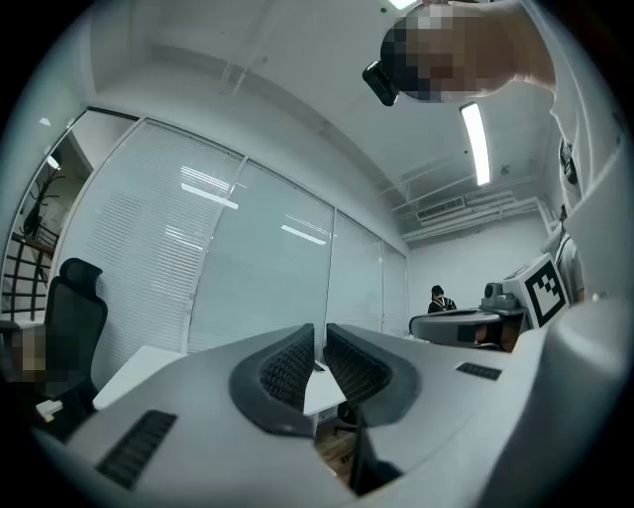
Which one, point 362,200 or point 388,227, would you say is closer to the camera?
point 362,200

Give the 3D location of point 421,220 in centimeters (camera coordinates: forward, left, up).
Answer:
(237.2, -188.7, 56.8)

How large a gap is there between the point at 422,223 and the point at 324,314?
2.44 m

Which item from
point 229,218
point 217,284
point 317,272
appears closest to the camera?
point 217,284

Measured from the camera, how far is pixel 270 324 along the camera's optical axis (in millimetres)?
1005

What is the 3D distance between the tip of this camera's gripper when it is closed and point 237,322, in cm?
102.8

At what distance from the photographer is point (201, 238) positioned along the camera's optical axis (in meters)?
0.83

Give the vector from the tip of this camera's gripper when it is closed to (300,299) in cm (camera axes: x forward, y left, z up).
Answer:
(108.4, 14.7, -33.5)

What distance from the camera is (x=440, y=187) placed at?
2101 millimetres

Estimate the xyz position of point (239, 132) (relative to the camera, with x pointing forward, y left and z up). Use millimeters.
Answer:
(1088, 734, 1123)

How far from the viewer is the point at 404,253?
274.4 centimetres

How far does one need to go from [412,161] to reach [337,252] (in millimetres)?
1891

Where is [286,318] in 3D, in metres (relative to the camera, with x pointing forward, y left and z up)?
(1.087, 0.237, -0.518)

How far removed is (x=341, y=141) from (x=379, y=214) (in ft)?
4.33

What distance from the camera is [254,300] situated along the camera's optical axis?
978 millimetres

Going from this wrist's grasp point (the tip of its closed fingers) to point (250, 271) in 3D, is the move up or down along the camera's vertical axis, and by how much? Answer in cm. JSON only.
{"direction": "down", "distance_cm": 8.4}

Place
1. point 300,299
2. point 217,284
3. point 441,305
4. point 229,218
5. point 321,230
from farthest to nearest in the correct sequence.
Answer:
point 441,305 → point 321,230 → point 300,299 → point 229,218 → point 217,284

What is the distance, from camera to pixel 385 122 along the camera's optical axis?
1444 mm

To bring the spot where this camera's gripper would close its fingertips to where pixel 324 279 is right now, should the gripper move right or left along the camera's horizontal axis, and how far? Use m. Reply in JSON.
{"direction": "right", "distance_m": 0.057}

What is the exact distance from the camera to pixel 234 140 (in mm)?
1052

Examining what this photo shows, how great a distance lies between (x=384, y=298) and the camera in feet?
6.49

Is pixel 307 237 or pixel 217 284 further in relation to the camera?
pixel 307 237

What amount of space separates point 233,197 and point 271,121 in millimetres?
1130

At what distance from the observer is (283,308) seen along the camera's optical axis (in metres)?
1.09

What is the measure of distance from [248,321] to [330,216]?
1269 millimetres

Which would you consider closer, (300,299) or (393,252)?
(300,299)

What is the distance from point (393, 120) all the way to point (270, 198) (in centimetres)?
181.6
